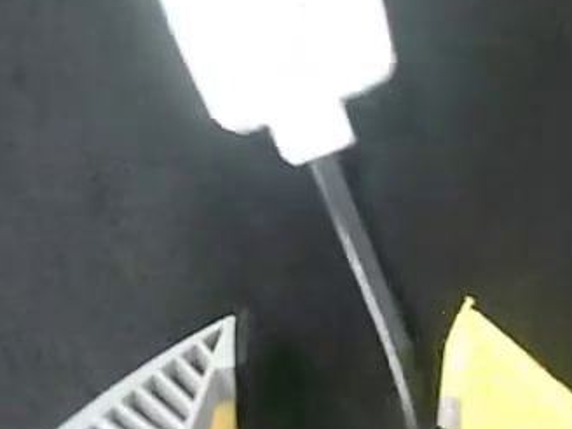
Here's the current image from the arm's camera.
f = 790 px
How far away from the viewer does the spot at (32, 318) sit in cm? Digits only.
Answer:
13.2
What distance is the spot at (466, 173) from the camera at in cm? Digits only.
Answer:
14.3
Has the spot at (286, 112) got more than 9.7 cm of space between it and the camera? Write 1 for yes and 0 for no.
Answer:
1
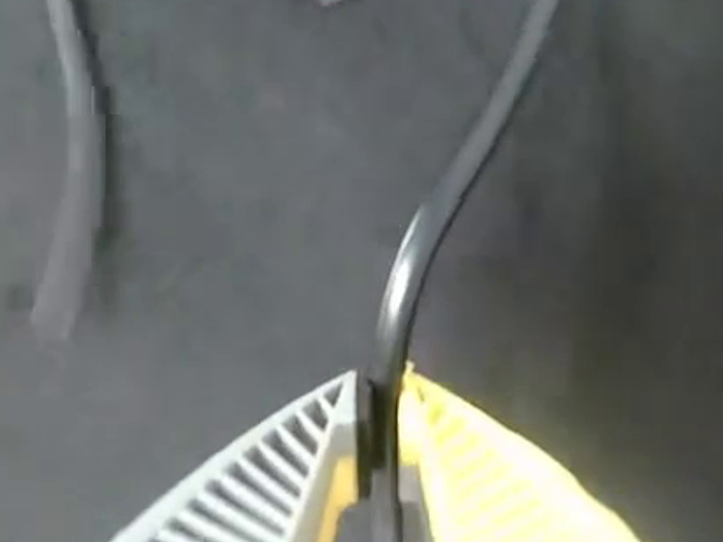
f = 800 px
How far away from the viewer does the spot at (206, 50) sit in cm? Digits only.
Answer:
17.0
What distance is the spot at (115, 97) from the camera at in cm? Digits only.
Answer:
17.8
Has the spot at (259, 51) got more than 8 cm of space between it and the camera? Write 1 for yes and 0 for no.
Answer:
1
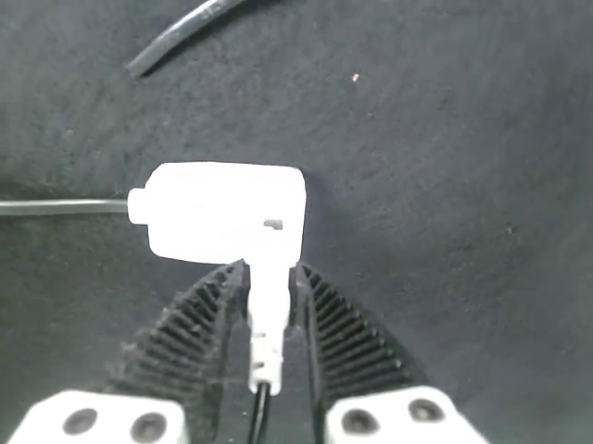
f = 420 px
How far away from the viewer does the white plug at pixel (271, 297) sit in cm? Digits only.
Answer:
12.0
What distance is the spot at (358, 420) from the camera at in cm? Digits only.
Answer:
7.6
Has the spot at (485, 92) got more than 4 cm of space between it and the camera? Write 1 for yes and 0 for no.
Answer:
1
